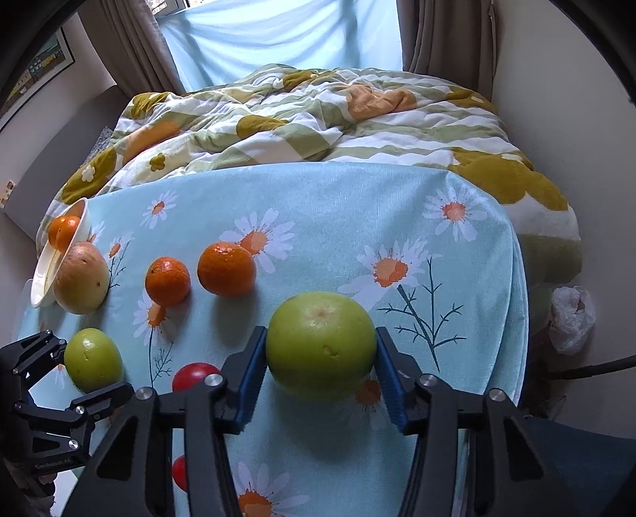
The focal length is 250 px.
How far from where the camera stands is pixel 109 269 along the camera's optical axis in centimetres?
19.9

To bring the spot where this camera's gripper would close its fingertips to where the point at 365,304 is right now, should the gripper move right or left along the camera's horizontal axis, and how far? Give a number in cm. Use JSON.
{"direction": "right", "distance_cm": 2.7}

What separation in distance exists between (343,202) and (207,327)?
135mm

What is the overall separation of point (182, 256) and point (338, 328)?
0.518 ft

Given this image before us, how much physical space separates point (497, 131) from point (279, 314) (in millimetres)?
706

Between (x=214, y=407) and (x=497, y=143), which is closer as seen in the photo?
(x=214, y=407)

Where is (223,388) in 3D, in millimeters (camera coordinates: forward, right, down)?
(72, -33, 40)

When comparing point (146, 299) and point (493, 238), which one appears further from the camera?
point (146, 299)

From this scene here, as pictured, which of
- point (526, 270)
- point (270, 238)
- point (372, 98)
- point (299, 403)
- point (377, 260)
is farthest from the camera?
point (372, 98)

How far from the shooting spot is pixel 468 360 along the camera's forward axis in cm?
11.4

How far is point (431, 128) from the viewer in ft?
1.684

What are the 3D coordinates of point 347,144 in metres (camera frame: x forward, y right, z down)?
(0.531, 0.070, -0.309)

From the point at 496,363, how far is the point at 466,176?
0.342 meters

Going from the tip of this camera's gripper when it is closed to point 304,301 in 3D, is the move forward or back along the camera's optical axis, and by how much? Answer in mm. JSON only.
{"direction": "back", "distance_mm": 25}

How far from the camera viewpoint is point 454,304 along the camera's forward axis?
0.132m

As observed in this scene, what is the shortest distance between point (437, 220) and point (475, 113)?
67.8 centimetres

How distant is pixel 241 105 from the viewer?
0.671 metres

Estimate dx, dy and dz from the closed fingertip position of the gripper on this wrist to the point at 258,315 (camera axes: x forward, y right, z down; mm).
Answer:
(20, -39, -9)

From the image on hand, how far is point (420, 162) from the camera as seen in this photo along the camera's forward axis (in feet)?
1.251

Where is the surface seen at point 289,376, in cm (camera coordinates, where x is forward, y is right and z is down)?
(9.3, -1.2, 4.3)

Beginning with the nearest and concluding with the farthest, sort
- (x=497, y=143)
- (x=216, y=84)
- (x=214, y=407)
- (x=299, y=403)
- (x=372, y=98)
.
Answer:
(x=214, y=407)
(x=299, y=403)
(x=497, y=143)
(x=372, y=98)
(x=216, y=84)

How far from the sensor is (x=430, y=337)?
12.6 centimetres

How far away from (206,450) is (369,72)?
1151 millimetres

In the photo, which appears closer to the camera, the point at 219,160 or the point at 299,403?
the point at 299,403

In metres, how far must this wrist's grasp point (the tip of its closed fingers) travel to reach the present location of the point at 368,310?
0.033

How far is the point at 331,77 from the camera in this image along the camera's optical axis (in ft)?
2.306

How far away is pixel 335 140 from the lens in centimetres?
52.8
